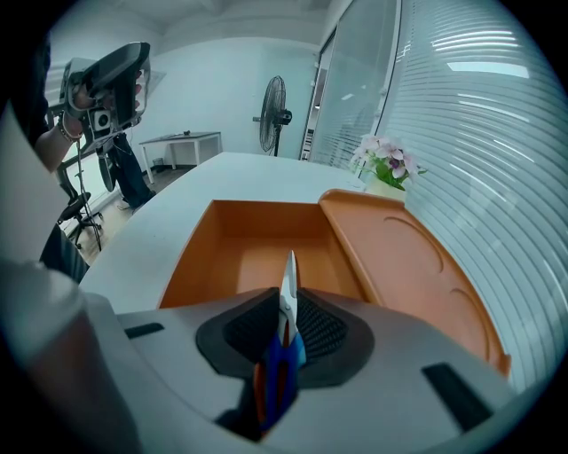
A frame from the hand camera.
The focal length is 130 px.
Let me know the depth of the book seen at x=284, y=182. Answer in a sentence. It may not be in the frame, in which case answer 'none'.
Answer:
none
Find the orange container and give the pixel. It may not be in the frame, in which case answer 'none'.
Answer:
x=190, y=260
